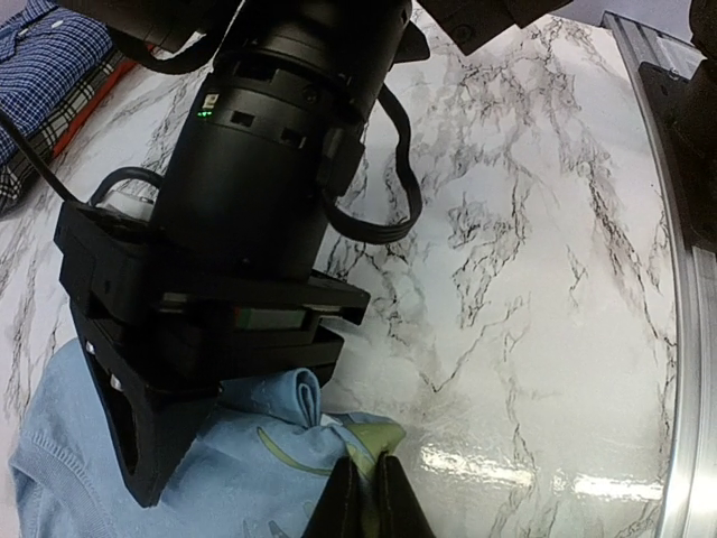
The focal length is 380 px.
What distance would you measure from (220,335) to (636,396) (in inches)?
7.10

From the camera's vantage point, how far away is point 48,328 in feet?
0.620

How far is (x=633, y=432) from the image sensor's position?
0.449 feet

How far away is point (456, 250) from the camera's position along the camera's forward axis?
0.605 feet

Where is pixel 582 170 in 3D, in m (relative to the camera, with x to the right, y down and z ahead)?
(0.132, -0.065, 0.199)

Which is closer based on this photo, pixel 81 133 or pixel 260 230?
pixel 260 230

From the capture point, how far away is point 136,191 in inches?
8.96

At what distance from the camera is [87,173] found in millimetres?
246

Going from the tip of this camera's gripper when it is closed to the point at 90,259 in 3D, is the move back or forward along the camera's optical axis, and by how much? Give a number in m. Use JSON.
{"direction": "back", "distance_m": 0.021}

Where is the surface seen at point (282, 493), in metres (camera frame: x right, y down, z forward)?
(-0.023, 0.061, 0.093)

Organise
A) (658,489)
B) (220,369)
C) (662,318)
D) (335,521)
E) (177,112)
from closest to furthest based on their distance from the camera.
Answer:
(335,521) → (220,369) → (658,489) → (662,318) → (177,112)

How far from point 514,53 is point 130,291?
0.314 m

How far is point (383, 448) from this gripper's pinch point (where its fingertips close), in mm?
10

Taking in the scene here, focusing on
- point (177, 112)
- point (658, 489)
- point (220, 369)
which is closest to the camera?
point (220, 369)

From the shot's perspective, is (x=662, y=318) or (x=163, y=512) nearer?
(x=163, y=512)

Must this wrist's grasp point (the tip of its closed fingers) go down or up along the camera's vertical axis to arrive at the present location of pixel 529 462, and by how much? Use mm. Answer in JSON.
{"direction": "down", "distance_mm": 27}

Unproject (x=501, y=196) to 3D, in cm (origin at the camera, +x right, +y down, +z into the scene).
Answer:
(7.4, -4.4, 19.6)

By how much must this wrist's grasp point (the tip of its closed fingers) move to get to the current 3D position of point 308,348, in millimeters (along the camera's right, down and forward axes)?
(-19, -31, 22)

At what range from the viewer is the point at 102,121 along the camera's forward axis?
276mm

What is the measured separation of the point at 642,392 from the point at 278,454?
0.543 ft

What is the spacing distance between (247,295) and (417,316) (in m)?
0.101

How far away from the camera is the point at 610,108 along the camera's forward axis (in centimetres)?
22.2

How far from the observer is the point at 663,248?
17.3cm

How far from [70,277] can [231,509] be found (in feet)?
0.276

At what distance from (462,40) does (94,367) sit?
14.7 centimetres

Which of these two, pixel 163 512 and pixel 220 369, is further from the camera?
pixel 163 512

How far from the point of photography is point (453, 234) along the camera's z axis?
0.188m
